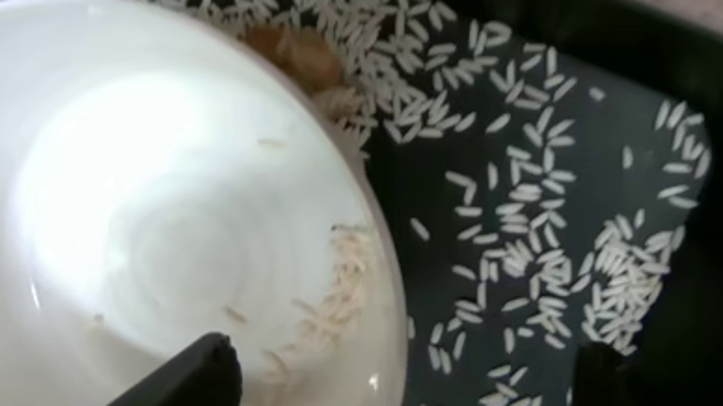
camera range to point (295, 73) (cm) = 15.4
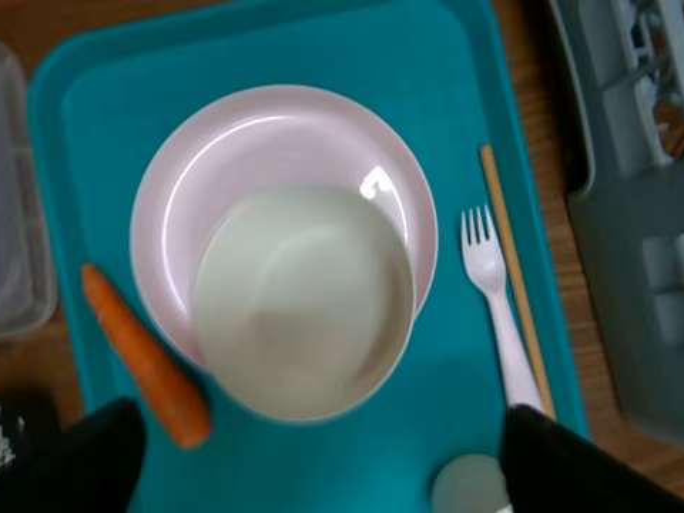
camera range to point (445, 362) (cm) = 30.5
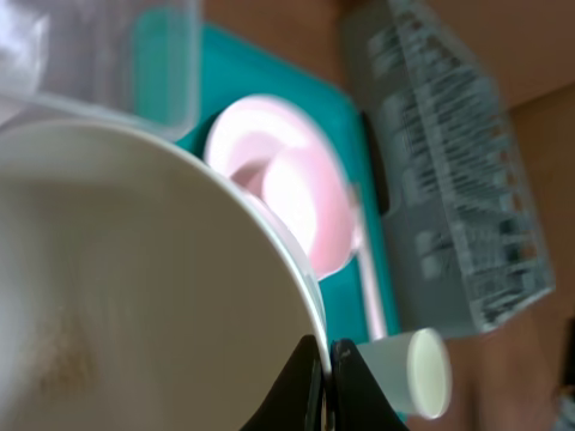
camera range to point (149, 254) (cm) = 14.5
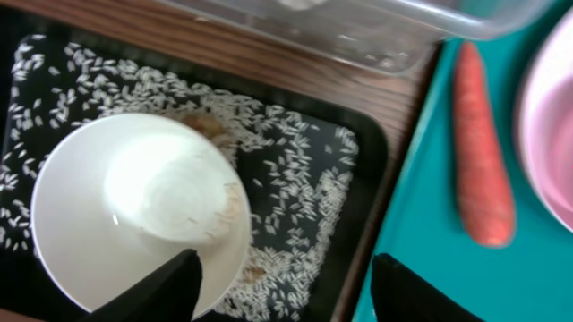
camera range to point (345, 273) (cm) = 21.9
